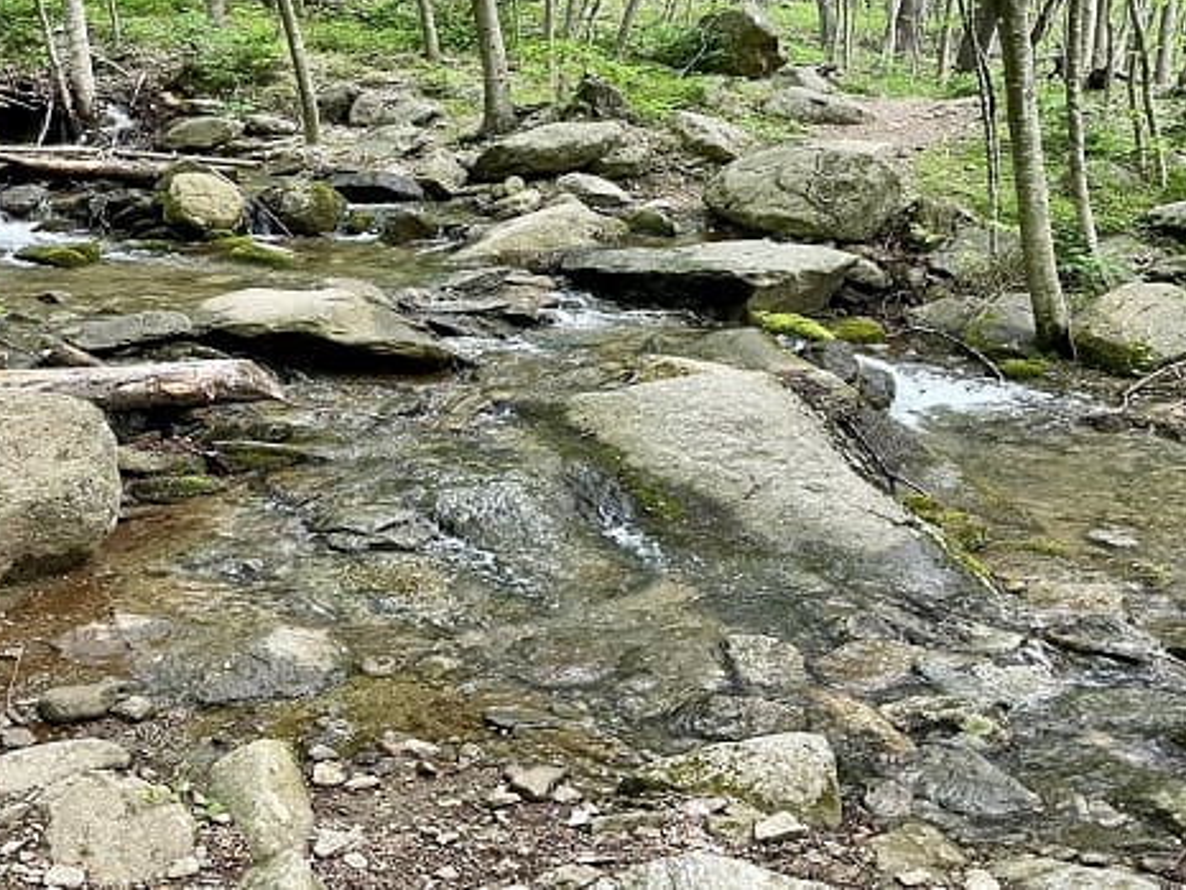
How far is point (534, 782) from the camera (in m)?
3.605
